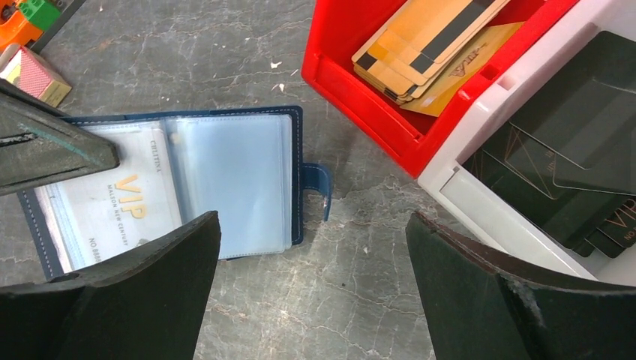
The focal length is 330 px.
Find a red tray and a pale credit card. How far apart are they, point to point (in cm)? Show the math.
Red tray: at (409, 133), depth ≈ 20.1 cm
Pale credit card: at (111, 209), depth ≈ 18.0 cm
Gap across the image ≈ 17.9 cm
Depth gap = 20.1 - 18.0 = 2.1 cm
Distance = √(gap across the image² + depth gap²) = √(17.9² + 2.1²) = 18.0 cm
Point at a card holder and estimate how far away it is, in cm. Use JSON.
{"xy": [215, 160], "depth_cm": 19.1}
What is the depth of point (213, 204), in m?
0.199
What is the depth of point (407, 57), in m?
0.239
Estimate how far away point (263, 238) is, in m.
0.217
